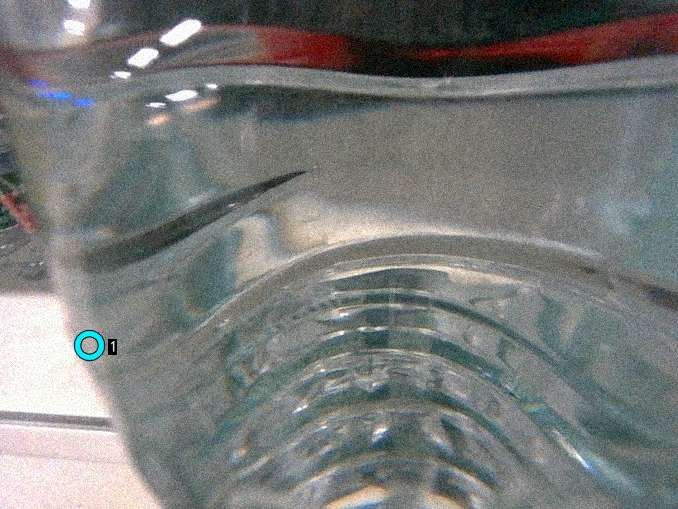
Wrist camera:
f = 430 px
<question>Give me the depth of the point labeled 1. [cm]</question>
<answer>25.2</answer>
